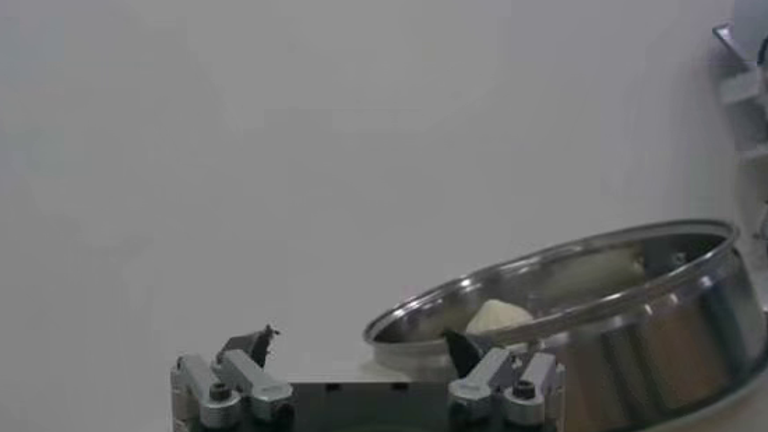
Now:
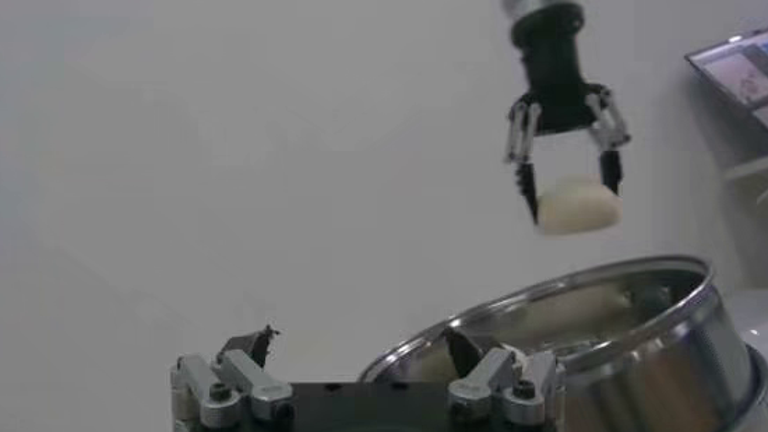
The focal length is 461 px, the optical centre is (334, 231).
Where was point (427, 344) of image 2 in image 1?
[439, 301]
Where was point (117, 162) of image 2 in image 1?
[127, 113]
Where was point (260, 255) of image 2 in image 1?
[268, 212]
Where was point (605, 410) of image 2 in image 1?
[615, 361]
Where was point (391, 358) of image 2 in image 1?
[399, 312]
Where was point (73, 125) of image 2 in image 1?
[82, 72]
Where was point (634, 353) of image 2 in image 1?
[647, 307]
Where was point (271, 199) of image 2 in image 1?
[281, 156]
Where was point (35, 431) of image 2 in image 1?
[43, 375]
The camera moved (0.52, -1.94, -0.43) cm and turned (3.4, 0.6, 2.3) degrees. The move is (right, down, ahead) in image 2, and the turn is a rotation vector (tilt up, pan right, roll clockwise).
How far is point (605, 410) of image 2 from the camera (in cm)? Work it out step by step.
Same point in image 1: (615, 361)
Lens distortion: small
Corrected for the turn = (615, 361) rotated by (-3.4, -0.6, -2.3) degrees = (619, 379)
Parallax in y = 379 - 410 = -31 px
Pixels from centre = 379 - 231 = 148 px
Depth = (focal length · move down - pixels from centre · move ahead) / parallax = (461 · (-1.94) - 148 · (-0.43)) / (-31) = (-894.34 - (-63.64)) / (-31) = -830.7 / (-31) = 26.8 cm
